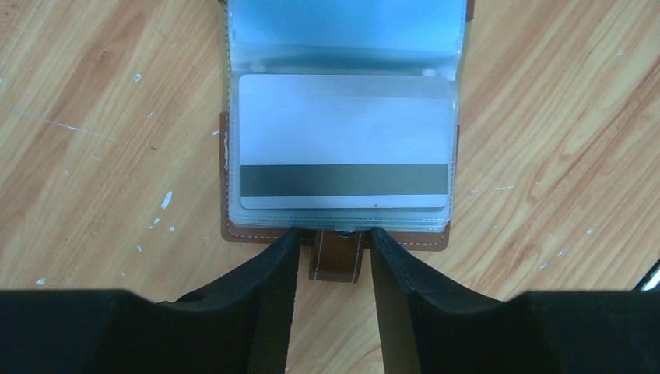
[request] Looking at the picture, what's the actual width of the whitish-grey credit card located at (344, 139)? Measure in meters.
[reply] A grasp on the whitish-grey credit card located at (344, 139) requires a jaw opening of about 0.053 meters.
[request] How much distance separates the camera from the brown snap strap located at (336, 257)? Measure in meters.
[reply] The depth of the brown snap strap located at (336, 257) is 0.146 meters.
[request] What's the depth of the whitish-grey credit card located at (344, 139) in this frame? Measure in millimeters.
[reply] The z-distance from the camera to the whitish-grey credit card located at (344, 139) is 136 millimeters.
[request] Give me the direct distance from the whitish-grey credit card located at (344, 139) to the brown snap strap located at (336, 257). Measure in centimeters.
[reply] The real-world distance between the whitish-grey credit card located at (344, 139) and the brown snap strap located at (336, 257) is approximately 5.1 centimeters.
